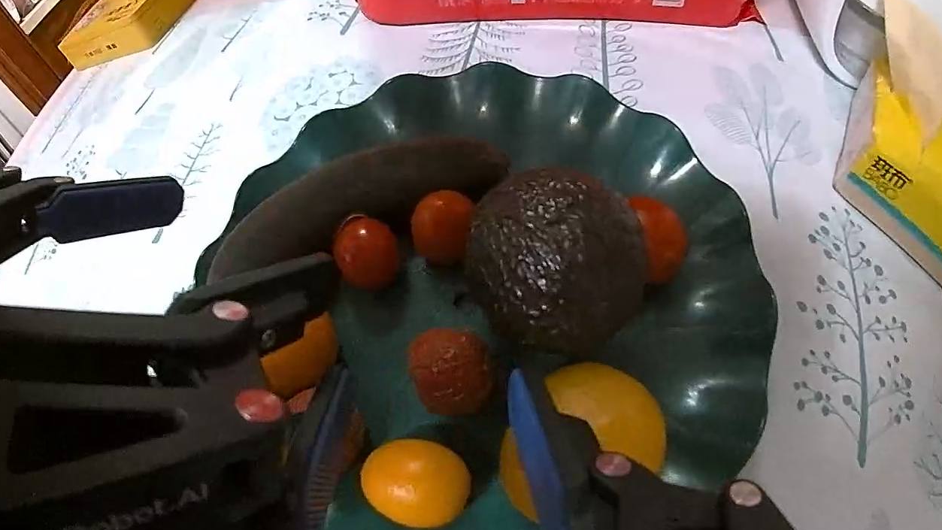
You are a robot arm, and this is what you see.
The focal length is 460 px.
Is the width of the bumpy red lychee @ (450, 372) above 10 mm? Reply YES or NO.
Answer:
YES.
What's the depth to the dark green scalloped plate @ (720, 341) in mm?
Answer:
143 mm, roughly.
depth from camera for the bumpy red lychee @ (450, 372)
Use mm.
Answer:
The camera is 144 mm from the bumpy red lychee @ (450, 372).
